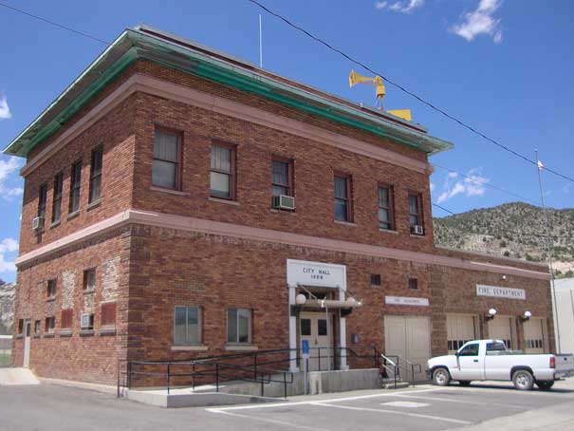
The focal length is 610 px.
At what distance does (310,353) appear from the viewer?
20572 millimetres

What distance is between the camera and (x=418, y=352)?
2449cm

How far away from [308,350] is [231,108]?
8.21m

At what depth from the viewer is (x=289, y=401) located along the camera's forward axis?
1644 centimetres

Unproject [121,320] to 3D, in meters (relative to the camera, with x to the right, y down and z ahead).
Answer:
(-4.39, 2.79, 16.05)

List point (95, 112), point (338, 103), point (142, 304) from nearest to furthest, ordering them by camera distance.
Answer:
point (142, 304) → point (95, 112) → point (338, 103)

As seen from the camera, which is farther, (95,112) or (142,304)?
(95,112)

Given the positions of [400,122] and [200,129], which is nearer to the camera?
[200,129]

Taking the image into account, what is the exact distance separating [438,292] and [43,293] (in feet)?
51.8

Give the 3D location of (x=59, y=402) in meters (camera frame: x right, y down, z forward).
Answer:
(-5.52, 4.52, 14.64)

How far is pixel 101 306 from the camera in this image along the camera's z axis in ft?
56.9

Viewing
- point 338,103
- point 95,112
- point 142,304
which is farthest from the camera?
point 338,103

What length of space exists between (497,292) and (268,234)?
15.0 metres

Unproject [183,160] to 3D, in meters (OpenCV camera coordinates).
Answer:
(-3.08, -1.62, 17.99)

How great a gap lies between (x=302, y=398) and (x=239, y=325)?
284 centimetres

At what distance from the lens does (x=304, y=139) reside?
21601 mm

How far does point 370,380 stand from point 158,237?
29.0 feet

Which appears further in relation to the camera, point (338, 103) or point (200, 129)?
point (338, 103)

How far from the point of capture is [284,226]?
2027cm

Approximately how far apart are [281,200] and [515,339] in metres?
16.9

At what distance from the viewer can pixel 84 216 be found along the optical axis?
19.4 metres

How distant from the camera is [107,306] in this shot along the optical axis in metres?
16.9

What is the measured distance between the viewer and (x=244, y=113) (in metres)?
19.7
